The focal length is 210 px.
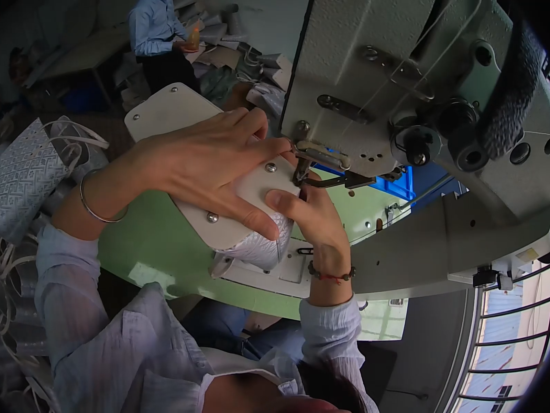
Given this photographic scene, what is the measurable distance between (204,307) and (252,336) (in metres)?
0.20

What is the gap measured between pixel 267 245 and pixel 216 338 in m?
0.37

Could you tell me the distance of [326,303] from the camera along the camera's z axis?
10.91 inches

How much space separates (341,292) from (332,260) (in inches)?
2.15

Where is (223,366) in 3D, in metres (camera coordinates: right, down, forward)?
(-0.067, 0.224, 0.228)

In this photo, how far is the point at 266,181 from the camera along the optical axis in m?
0.21

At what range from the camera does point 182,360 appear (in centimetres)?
19.7

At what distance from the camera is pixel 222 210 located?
178mm

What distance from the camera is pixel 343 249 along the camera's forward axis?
0.25m

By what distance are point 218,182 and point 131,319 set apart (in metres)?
0.20

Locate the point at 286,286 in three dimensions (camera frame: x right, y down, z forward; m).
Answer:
(0.037, 0.241, 0.611)

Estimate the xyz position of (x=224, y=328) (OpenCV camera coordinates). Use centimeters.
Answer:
(-14.1, 35.8, 53.2)

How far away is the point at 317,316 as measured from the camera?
0.943 feet

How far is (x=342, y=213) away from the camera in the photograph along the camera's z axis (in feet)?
2.51

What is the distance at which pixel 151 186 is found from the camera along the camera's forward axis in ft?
0.50

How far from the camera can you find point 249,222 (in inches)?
7.10

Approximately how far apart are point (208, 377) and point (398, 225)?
21.57 inches

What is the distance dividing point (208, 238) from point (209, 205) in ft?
0.12
